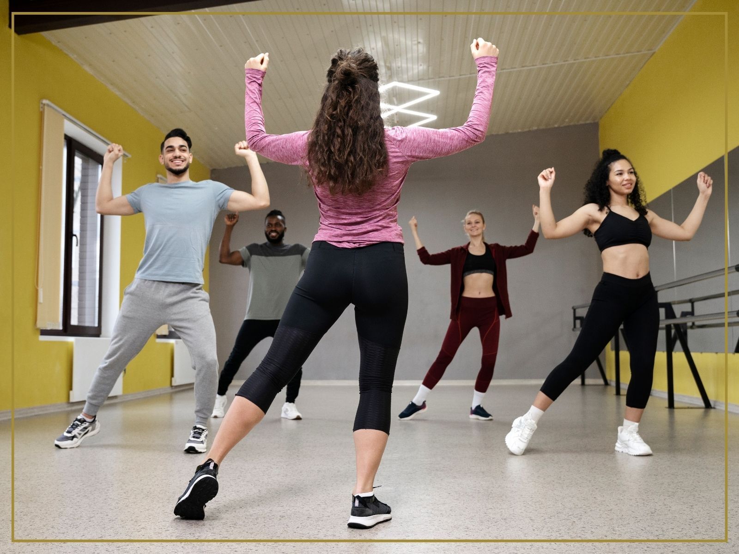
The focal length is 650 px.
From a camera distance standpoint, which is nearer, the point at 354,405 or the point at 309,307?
the point at 309,307

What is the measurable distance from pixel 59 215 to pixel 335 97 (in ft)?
13.0

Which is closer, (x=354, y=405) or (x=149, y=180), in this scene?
(x=354, y=405)

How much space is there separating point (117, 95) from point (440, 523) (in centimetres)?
537

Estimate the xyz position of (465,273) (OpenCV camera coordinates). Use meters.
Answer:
(0.58, -0.02, 3.92)

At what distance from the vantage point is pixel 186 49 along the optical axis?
505cm

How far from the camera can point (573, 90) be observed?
672 cm

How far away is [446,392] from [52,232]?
391cm

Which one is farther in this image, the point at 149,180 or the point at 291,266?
the point at 149,180

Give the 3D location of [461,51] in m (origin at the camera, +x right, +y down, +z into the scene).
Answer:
(0.79, -1.93, 5.55)

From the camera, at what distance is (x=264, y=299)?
394 centimetres

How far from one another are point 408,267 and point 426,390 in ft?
14.5

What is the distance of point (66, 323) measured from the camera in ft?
17.0

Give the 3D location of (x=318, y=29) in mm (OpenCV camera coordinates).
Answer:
(-391, -1878, 4910)

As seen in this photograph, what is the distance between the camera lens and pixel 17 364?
431 cm

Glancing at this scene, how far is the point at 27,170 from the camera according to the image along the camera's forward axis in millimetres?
4461

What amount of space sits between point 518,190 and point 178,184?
625 centimetres

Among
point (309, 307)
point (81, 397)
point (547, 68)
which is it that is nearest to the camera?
point (309, 307)

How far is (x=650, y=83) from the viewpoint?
6.10 m

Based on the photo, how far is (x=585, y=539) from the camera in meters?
1.35

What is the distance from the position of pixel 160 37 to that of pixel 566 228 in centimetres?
363

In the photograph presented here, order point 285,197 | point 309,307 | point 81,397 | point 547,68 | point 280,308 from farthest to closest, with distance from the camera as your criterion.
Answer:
point 285,197 → point 547,68 → point 81,397 → point 280,308 → point 309,307

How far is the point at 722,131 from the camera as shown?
15.1 feet
